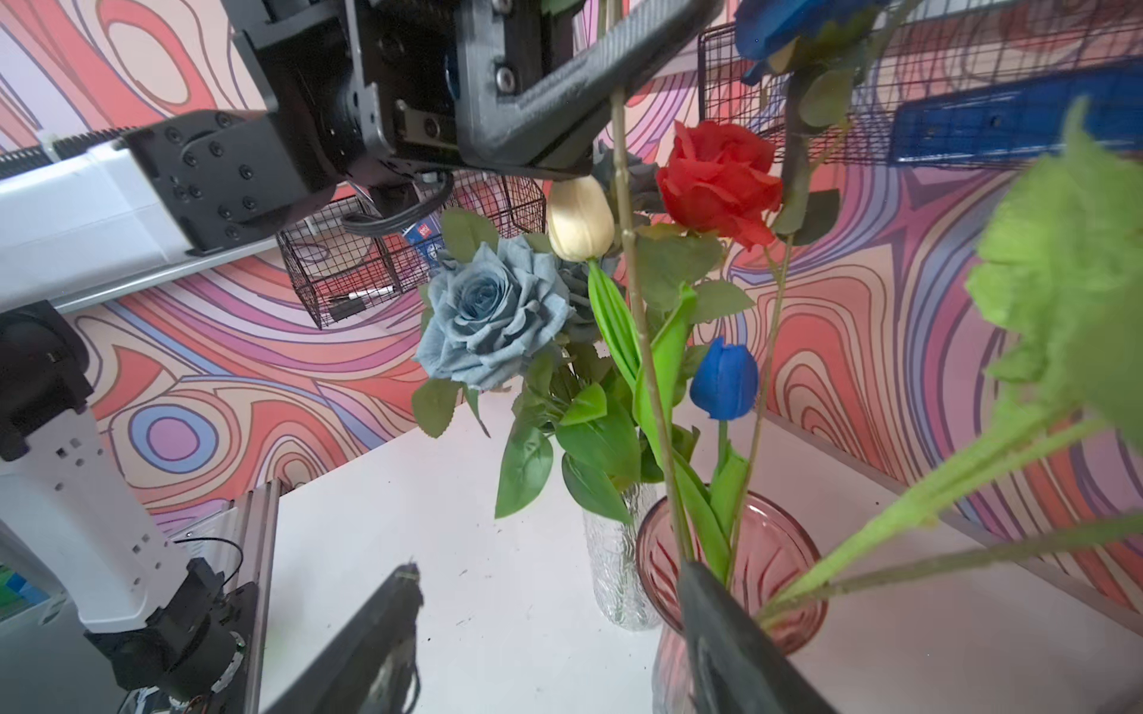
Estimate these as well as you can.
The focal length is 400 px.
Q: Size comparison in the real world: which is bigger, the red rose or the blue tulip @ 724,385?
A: red rose
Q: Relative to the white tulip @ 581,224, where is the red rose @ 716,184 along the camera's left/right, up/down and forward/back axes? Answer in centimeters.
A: right 7.6 / up 2.9 / forward 2.6
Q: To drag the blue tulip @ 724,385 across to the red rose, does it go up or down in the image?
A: up
